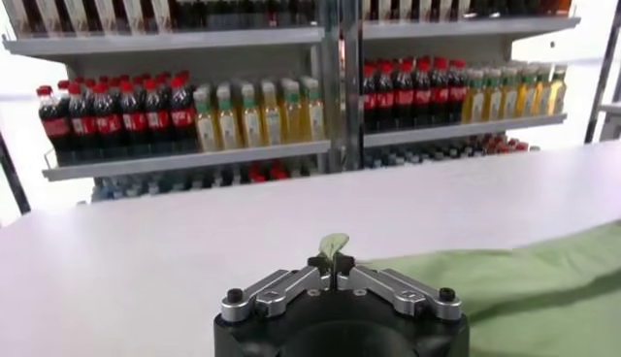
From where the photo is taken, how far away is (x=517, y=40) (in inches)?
57.70

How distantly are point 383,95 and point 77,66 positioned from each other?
114.0 centimetres

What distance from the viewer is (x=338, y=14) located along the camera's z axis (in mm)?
916

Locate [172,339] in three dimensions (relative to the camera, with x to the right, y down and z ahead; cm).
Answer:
(-11.2, 12.5, 25.6)

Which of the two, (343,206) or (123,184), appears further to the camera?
(123,184)

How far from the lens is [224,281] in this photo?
321 millimetres

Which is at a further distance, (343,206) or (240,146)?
(240,146)

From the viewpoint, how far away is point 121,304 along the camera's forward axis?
296 mm

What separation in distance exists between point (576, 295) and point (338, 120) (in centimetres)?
82.4

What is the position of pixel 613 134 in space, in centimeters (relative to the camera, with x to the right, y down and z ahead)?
(106.6, -17.3, 111.7)

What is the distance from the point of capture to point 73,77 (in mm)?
1200

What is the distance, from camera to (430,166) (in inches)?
23.46

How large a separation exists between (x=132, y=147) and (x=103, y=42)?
308 mm

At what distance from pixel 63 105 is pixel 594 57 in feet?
8.893

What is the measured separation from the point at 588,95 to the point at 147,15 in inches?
98.89

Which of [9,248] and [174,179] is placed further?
[174,179]

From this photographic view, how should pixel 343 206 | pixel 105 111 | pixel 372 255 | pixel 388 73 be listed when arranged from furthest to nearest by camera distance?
1. pixel 388 73
2. pixel 105 111
3. pixel 343 206
4. pixel 372 255

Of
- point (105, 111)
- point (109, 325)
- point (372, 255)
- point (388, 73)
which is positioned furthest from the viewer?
point (388, 73)

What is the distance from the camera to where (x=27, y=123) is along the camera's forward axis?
4.775ft

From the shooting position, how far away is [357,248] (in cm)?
36.3

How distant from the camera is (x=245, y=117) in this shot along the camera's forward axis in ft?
3.409

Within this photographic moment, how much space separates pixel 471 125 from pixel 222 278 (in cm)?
115.1

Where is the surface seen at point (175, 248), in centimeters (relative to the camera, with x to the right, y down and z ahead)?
(-16.1, 7.7, 37.8)
